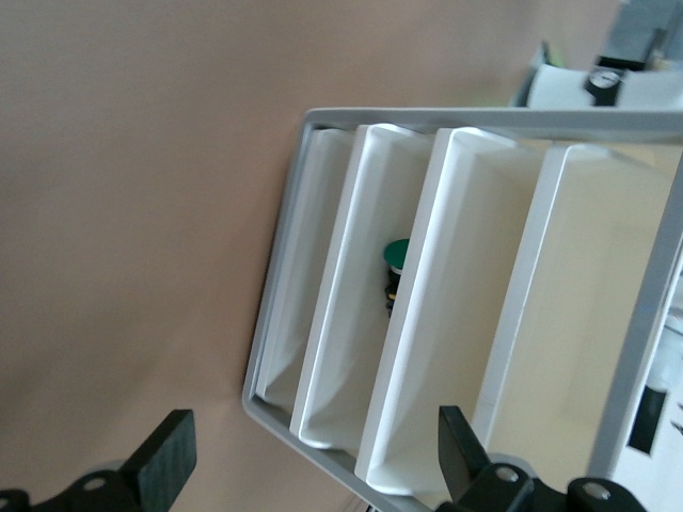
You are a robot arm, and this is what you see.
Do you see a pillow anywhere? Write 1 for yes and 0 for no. 0
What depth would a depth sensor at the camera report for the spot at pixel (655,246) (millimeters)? 211
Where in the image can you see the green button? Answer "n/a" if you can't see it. (395,253)
